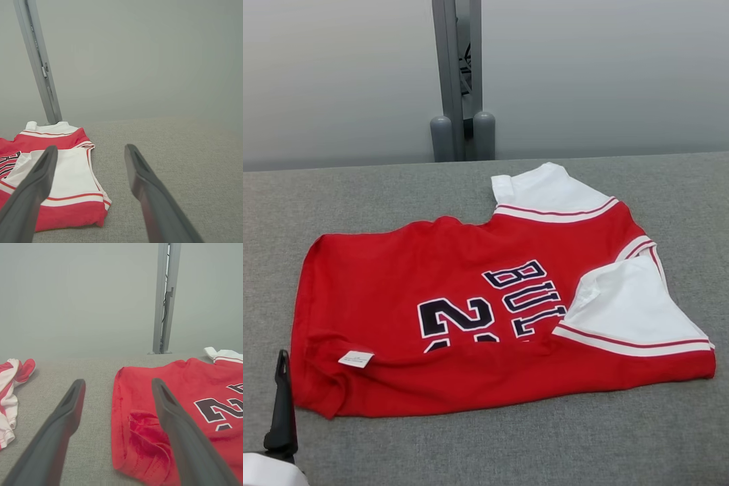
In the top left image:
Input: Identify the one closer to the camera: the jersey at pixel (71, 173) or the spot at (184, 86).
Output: The jersey at pixel (71, 173), it seems.
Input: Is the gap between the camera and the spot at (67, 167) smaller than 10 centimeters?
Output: No
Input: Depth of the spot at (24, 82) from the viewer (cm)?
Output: Close to 66.2 centimeters.
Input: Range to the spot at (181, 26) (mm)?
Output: Maybe 628 millimeters.
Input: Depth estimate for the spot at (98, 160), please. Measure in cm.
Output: Estimated at 30.3 centimeters.
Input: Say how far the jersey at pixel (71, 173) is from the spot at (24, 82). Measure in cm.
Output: Around 58.4 centimeters.
